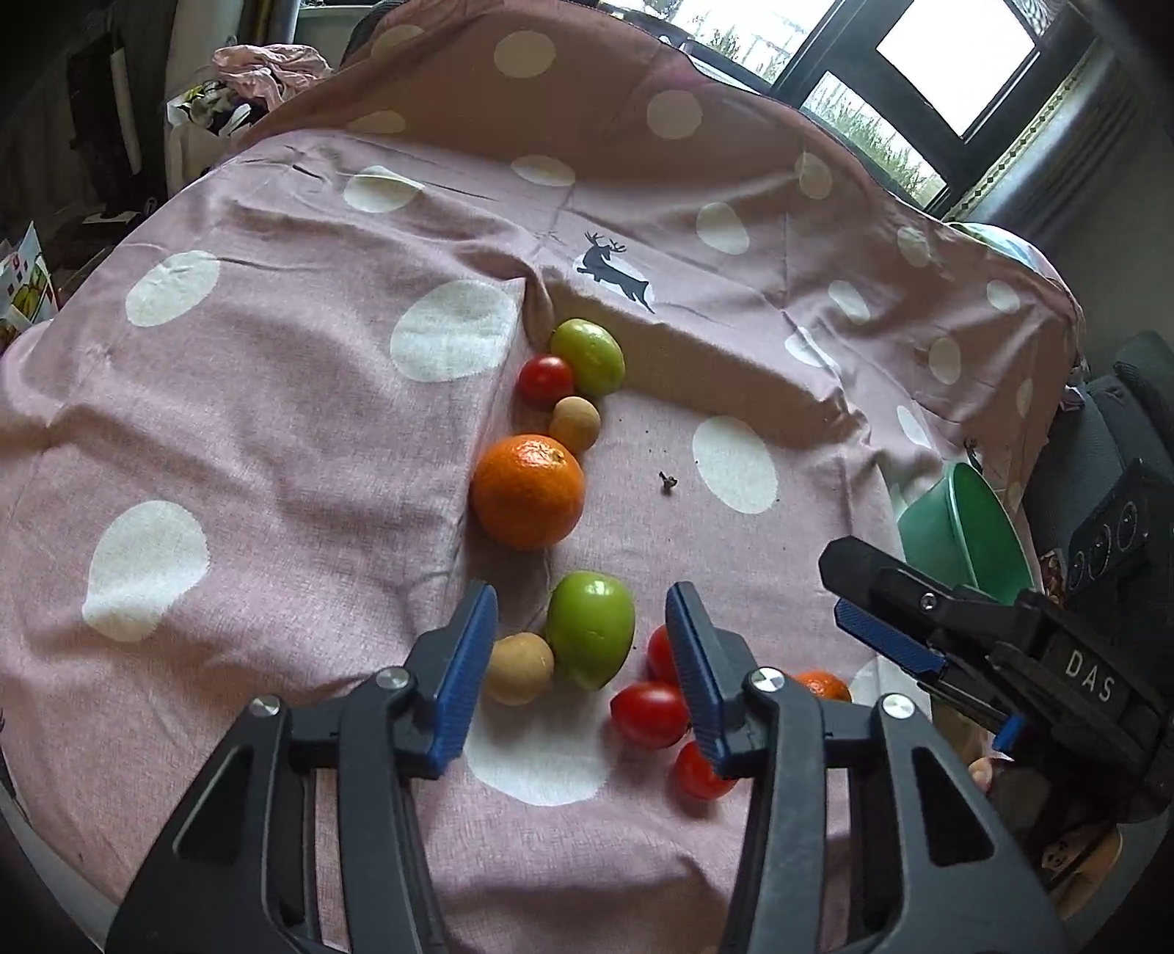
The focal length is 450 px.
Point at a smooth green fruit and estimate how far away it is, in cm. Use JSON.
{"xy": [593, 607], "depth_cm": 15.4}
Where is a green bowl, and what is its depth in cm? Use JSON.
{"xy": [960, 538], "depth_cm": 20.3}
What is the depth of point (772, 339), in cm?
36.5
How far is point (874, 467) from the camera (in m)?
0.285
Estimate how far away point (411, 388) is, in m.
0.184
